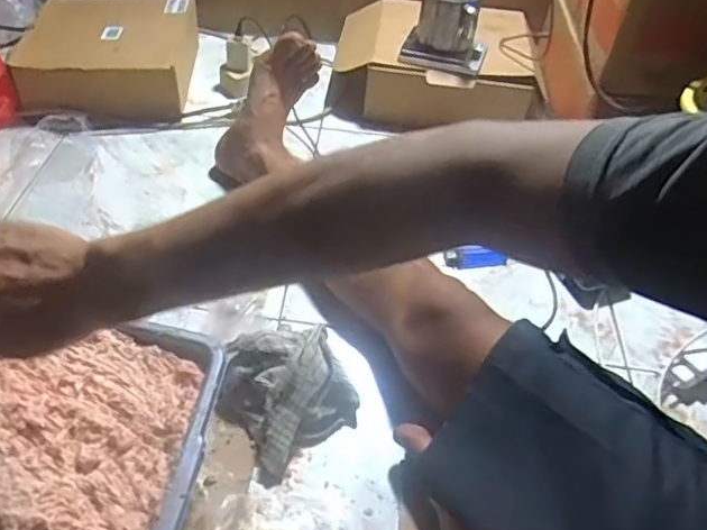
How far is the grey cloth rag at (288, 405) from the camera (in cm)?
65.0
